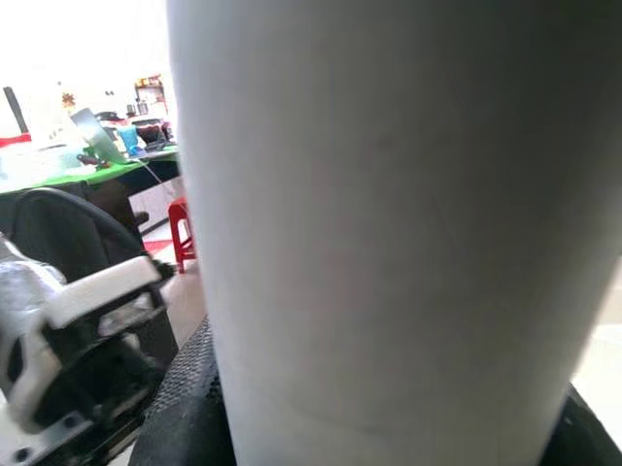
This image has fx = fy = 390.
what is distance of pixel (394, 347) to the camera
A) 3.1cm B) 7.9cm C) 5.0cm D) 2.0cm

C) 5.0cm

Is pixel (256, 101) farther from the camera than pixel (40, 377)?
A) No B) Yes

A) No

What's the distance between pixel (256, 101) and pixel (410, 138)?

1.8cm

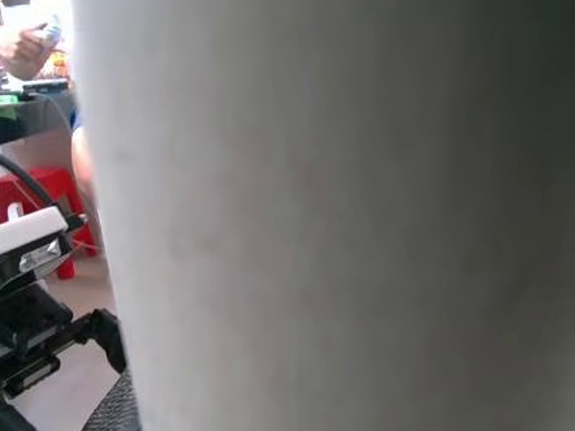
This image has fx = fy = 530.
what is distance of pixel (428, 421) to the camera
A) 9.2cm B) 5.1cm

B) 5.1cm

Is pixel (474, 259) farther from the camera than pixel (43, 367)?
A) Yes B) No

B) No

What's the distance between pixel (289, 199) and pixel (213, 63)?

1.3cm

